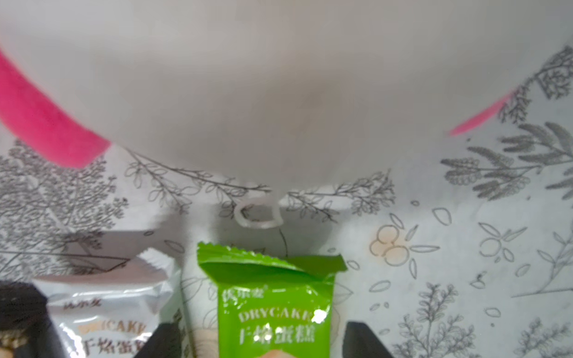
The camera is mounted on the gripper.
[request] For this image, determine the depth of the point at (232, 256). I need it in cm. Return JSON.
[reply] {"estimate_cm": 11.0}
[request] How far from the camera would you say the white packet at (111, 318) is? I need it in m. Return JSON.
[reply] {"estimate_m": 0.111}
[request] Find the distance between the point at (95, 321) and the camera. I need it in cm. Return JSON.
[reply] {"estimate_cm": 11.1}
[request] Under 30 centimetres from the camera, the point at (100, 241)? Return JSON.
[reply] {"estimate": true}
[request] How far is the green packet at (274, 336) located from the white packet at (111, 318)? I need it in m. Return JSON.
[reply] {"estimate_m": 0.060}
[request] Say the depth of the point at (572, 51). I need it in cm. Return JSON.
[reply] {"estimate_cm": 11.1}
